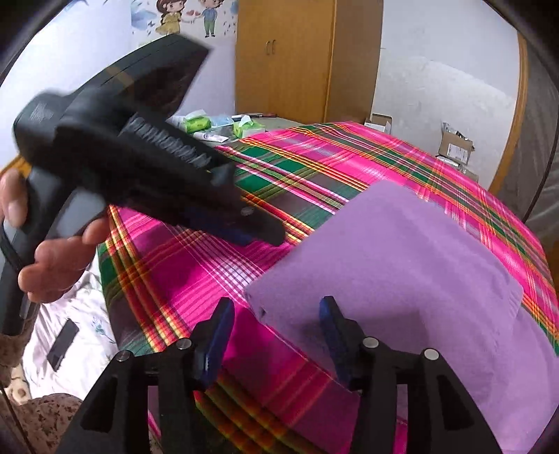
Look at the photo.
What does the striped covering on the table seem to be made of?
It seems to be made of woven fabric.

Is distance camera to the surface at [314, 290] smaller than 6 centimeters? (Y/N)
N

Check if the surface at [266, 110] is closer to camera than the folded purple garment at [401, 265]. (Y/N)
N

Of the surface at [352, 108] and the surface at [118, 247], which has the smaller depth?
surface at [118, 247]

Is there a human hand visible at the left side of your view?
Yes, part of a human hand is visible at the left side.

Let me know the depth of the surface at [370, 106]. I need it in centimeters. Leave out the unit.
115.6

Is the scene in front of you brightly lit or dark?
The scene is brightly lit.

